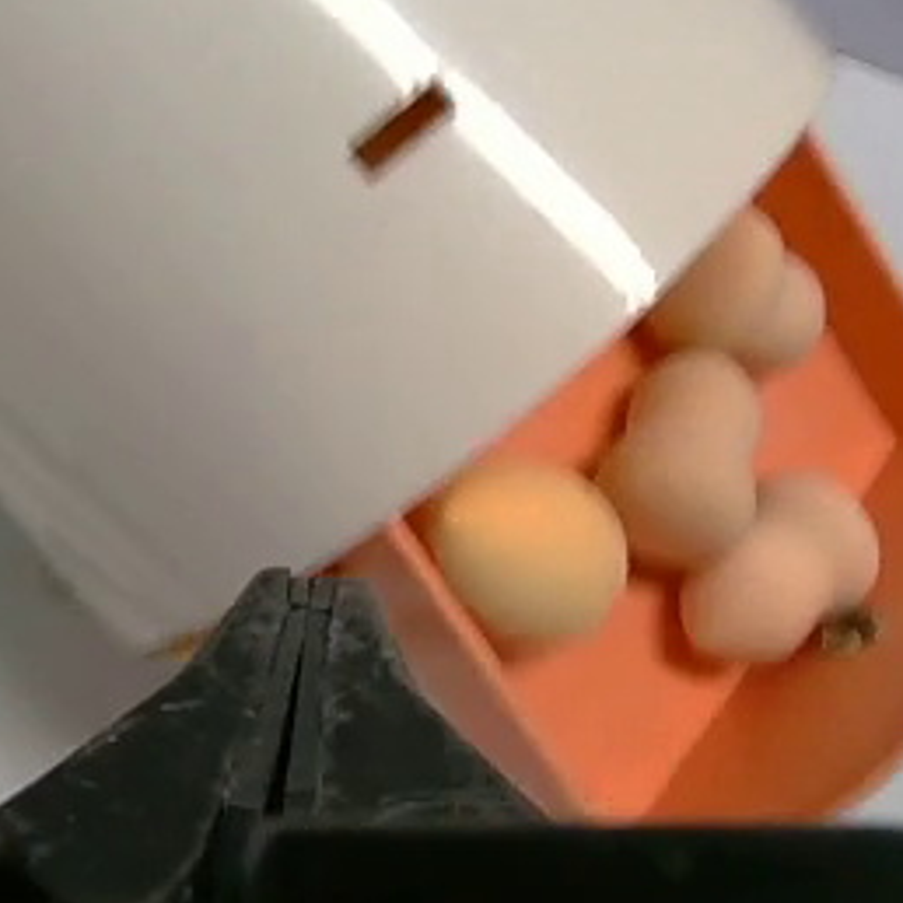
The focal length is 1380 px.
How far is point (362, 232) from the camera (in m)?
0.258
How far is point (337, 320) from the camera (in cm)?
26.1
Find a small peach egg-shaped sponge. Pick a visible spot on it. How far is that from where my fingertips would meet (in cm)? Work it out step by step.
Where the fingertips would meet: pixel (312, 605), depth ≈ 14.9 cm
Small peach egg-shaped sponge: pixel (757, 603), depth ≈ 33.5 cm
Forward = object depth - fingertip depth = 33.5 - 14.9 = 18.6 cm
Right of the fingertips ≈ 10.2 cm
Down from the fingertips ≈ 2.1 cm
Distance = sqrt(forward^2 + right^2 + down^2) = sqrt(18.6^2 + 10.2^2 + 2.1^2) = 21.3 cm
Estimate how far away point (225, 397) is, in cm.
27.1
